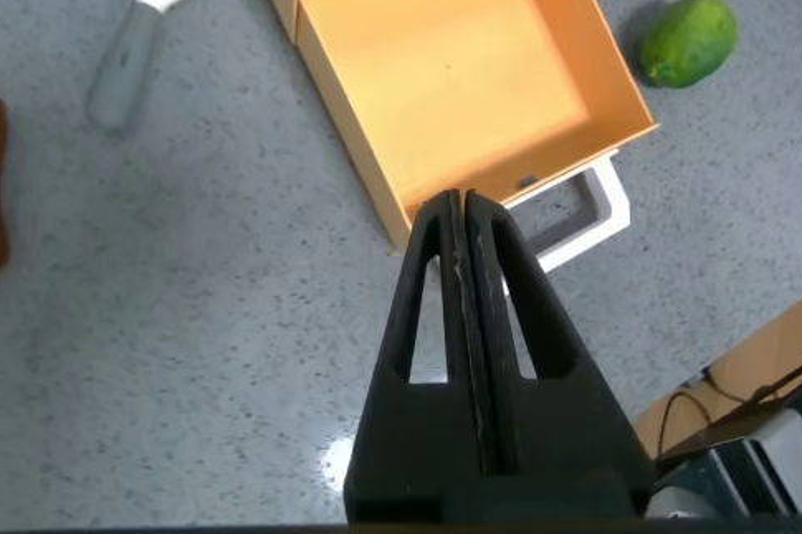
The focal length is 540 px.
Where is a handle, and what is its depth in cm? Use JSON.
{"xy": [116, 93], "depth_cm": 32.6}
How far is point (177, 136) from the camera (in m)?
0.348
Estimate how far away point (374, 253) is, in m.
0.372
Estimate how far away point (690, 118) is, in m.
0.457
